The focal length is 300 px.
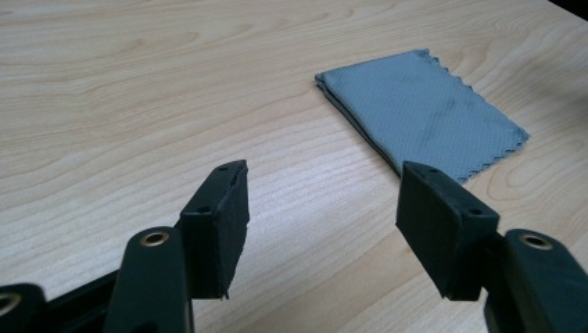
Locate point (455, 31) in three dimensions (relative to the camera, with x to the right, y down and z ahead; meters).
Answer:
(0.177, -0.149, 0.328)

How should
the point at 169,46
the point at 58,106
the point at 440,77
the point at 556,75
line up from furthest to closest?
1. the point at 556,75
2. the point at 440,77
3. the point at 169,46
4. the point at 58,106

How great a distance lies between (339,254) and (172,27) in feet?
0.72

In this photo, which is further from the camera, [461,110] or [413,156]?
[461,110]

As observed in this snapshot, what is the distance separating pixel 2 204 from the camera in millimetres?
138

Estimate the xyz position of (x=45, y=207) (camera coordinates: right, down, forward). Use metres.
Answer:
(-0.117, 0.019, 0.140)

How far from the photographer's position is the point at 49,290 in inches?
4.71

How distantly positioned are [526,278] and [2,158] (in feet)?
0.70

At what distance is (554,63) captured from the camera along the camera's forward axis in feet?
1.05

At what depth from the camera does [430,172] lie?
0.297 ft

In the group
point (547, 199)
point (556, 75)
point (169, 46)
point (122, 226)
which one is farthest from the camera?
point (556, 75)

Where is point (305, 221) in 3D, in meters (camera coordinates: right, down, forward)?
(0.006, 0.029, 0.159)

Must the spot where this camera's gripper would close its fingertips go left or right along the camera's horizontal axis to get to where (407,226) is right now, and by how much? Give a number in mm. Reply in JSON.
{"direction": "right", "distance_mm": 26}

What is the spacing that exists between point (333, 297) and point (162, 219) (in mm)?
89

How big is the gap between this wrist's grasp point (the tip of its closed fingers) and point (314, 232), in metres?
0.05

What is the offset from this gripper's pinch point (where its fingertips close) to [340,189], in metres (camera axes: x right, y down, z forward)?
(0.017, 0.006, 0.061)

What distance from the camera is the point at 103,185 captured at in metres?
0.15

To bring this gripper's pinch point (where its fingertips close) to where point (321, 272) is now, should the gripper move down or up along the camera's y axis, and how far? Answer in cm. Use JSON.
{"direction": "down", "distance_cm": 4.3}

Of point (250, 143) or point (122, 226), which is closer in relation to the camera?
point (122, 226)

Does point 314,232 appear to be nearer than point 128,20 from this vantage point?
Yes

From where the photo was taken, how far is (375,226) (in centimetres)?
16.4

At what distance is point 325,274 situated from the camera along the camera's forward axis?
0.14m

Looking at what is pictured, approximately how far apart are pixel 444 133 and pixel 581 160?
11.5 cm

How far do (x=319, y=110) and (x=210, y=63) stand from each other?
0.09 meters

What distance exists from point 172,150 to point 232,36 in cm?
12.7

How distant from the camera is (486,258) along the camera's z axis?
0.227ft

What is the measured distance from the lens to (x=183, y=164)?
0.17 meters
